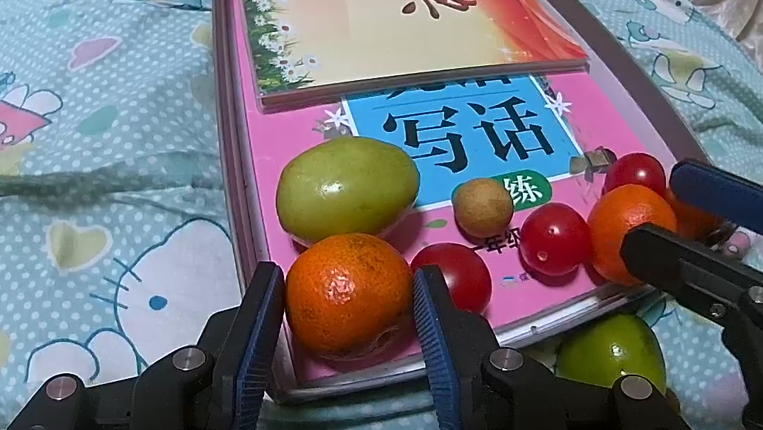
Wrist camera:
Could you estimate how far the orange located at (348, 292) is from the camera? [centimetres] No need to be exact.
11 centimetres
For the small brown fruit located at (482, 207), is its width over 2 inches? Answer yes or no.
no
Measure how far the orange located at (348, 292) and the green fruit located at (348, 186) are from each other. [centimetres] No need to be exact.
4 centimetres
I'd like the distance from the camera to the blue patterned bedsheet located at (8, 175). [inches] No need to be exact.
6 inches
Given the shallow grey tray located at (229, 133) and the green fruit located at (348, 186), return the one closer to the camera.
the green fruit
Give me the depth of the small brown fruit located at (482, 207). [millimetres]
161 millimetres
